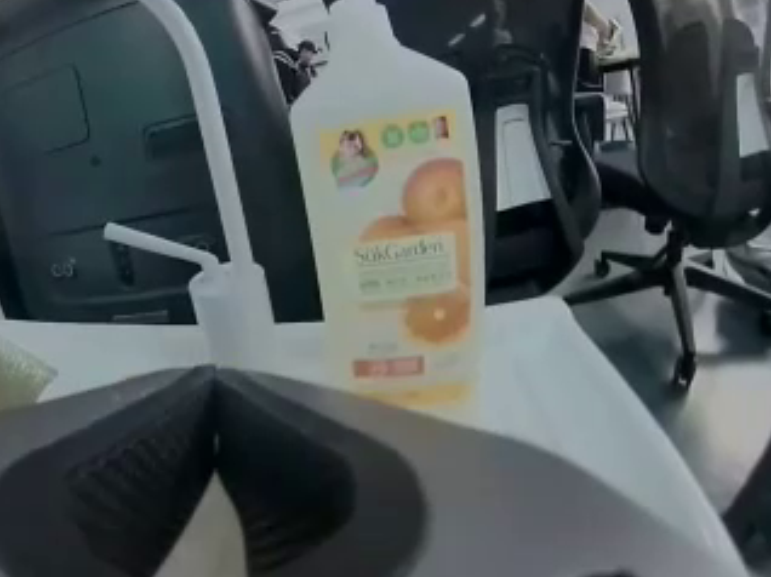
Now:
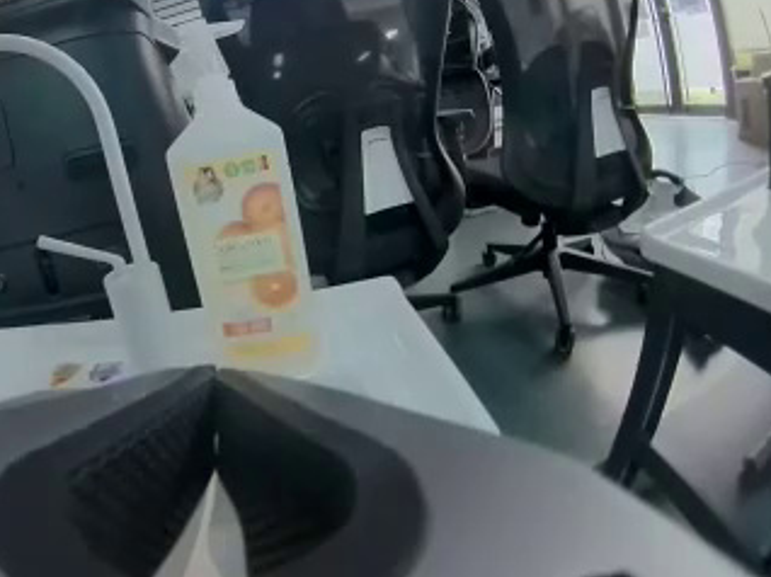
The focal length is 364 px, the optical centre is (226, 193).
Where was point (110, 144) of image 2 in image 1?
[207, 109]
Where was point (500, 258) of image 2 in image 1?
[616, 269]
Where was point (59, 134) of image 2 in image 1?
[139, 105]
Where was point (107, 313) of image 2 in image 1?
[190, 318]
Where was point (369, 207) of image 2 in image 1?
[501, 202]
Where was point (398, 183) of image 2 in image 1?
[535, 174]
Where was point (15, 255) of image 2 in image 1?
[87, 240]
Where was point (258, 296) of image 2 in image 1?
[411, 327]
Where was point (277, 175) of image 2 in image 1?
[460, 148]
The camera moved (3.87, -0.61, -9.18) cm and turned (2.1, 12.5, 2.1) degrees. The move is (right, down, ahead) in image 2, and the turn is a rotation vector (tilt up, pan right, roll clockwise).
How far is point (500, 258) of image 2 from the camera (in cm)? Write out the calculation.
In image 1: (616, 269)
Lens distortion: too large to triangulate
Estimated depth ≈ 126.3 cm
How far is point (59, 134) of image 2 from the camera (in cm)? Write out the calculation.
In image 1: (139, 105)
Lens distortion: too large to triangulate
Estimated depth ≈ 56.0 cm
